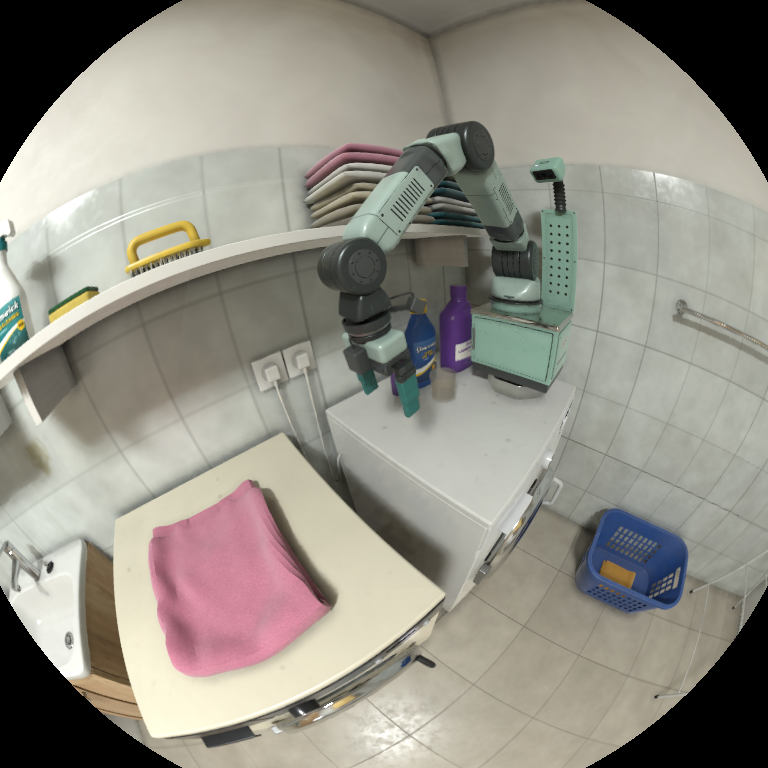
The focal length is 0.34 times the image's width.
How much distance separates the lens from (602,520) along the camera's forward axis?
29.62 inches

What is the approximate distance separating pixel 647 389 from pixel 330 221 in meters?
1.14

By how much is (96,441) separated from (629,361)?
5.263 ft

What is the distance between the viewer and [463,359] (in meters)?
0.85

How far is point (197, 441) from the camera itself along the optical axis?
540mm

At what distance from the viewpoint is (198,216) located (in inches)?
15.17

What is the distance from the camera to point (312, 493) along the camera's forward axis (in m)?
0.49

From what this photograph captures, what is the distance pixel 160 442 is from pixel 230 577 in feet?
1.26

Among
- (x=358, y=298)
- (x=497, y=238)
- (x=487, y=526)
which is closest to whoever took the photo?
(x=358, y=298)

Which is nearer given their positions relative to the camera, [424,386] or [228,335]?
[228,335]

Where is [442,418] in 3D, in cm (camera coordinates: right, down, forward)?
(15.1, 8.9, 66.0)

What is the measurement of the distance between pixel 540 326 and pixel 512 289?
129 mm

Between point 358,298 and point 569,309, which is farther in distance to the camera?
point 569,309

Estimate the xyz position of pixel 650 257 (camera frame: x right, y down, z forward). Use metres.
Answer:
(0.845, -0.401, 0.443)

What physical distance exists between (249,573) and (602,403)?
119.7cm

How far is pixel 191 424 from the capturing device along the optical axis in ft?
1.71

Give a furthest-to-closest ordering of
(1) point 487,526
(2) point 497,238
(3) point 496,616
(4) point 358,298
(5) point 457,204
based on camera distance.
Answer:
1. (3) point 496,616
2. (5) point 457,204
3. (2) point 497,238
4. (1) point 487,526
5. (4) point 358,298

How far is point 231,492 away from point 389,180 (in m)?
0.67

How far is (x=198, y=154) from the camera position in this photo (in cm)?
31.6

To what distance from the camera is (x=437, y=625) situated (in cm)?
74.6

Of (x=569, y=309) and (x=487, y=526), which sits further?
(x=569, y=309)

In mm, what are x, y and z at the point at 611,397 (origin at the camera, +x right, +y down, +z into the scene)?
(874, 52, 736)

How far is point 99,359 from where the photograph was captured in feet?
1.05
